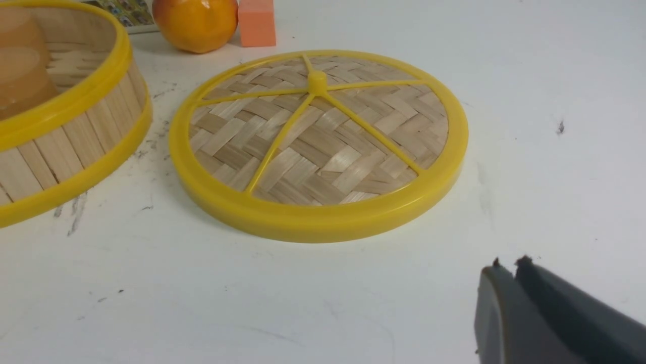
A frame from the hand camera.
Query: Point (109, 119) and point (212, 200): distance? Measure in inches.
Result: Approximately 4.1 in
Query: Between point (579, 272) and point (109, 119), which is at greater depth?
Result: Point (109, 119)
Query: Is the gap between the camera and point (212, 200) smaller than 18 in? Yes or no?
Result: Yes
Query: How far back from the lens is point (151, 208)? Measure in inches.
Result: Approximately 12.3 in
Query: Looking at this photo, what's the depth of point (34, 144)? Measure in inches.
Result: Approximately 11.2 in
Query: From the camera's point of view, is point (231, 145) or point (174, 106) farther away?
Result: Point (174, 106)
